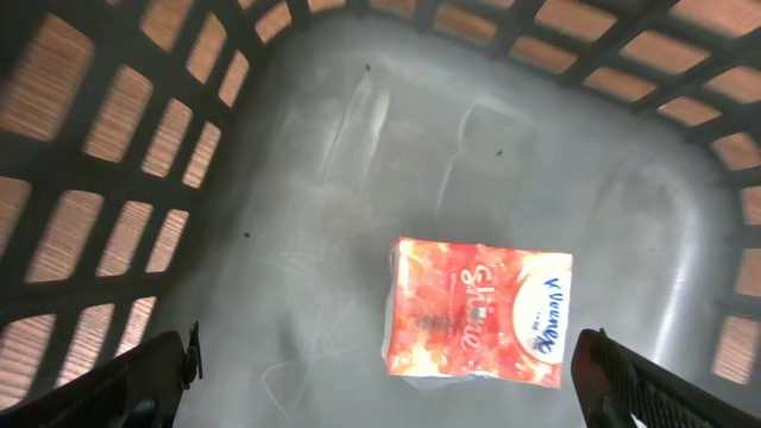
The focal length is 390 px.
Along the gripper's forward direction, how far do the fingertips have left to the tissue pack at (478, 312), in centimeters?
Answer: About 4.5 centimeters
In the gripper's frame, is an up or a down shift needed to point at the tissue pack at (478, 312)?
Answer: Down
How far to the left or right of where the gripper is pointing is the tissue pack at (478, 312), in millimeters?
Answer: Right by 38 millimeters
